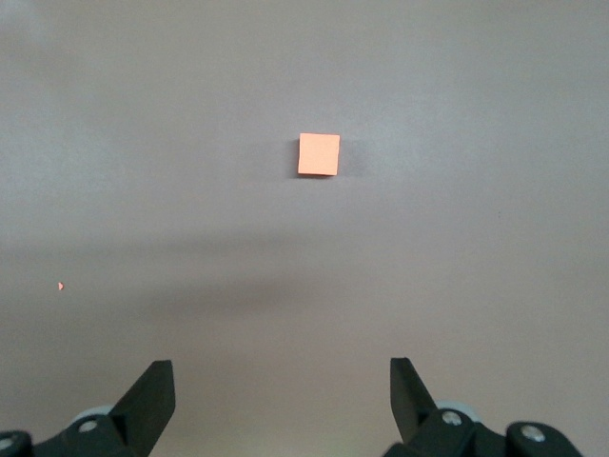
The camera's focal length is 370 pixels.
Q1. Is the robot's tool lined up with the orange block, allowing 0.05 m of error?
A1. No

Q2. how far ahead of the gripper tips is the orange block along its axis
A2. Roughly 0.418 m

